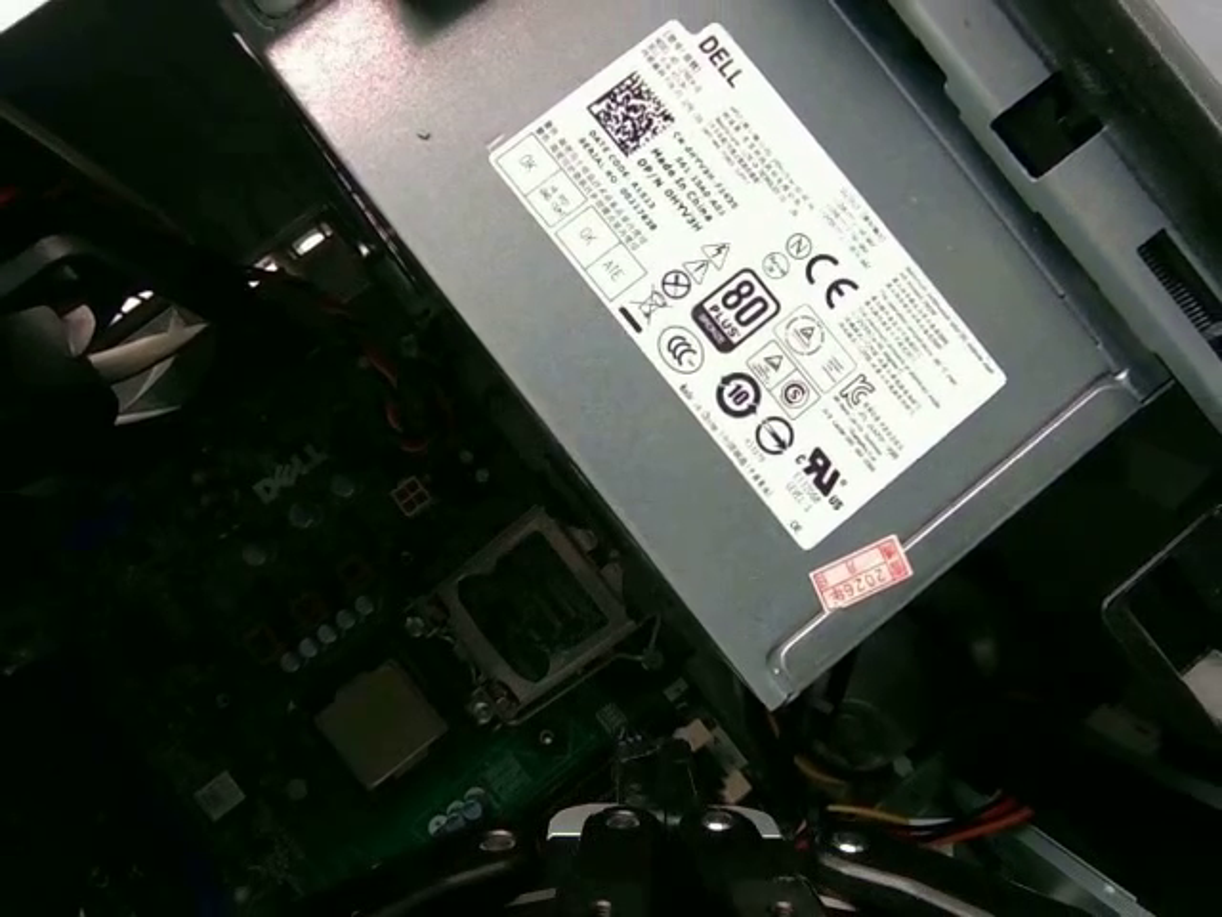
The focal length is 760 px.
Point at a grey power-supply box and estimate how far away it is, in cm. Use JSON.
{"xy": [728, 234], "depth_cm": 11.7}
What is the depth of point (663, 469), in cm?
11.5
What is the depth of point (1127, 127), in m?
0.109
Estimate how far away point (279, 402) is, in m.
0.252
